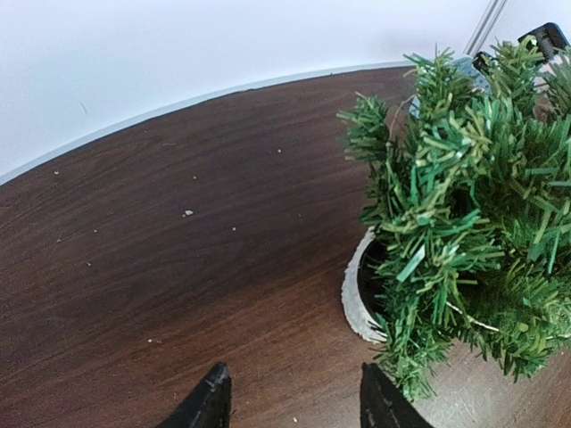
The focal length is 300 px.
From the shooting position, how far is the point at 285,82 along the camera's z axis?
45.2 centimetres

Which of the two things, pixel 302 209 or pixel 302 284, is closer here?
pixel 302 284

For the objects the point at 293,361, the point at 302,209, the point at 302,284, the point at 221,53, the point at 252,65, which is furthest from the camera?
the point at 252,65

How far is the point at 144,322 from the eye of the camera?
25.4cm

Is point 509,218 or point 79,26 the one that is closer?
point 509,218

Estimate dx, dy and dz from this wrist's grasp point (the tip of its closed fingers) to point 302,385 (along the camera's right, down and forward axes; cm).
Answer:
(0.7, 9.5, 15.4)

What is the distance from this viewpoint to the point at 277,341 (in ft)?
0.869

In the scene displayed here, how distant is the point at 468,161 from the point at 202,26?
389 mm

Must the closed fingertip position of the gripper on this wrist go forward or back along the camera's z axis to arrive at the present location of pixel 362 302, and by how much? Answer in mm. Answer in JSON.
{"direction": "forward", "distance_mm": 136}

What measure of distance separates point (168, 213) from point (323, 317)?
0.199 m

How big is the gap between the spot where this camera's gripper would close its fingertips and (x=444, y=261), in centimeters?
6.6

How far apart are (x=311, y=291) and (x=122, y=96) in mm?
367

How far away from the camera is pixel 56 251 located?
27.1 cm

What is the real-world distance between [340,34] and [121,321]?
533 mm

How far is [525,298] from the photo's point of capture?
8.3 cm

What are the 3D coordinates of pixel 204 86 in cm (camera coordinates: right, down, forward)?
(-13.7, -21.3, 42.1)

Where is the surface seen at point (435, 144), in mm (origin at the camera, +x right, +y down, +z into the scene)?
(51, -28, 97)

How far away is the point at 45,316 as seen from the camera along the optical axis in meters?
0.234

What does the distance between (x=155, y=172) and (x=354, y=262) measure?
25.4 centimetres

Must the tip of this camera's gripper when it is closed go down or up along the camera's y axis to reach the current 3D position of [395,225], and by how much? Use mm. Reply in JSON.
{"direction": "up", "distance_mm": 52}

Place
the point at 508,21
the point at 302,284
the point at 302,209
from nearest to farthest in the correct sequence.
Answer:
the point at 302,284 < the point at 302,209 < the point at 508,21

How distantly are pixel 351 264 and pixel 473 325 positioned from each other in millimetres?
163

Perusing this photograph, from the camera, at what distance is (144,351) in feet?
0.791

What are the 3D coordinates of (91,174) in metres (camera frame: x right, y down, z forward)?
(-0.260, -0.063, 0.325)

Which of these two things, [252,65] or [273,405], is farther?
[252,65]

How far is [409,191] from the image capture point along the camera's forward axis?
4.00 inches

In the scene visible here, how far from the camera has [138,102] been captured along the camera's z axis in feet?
1.243
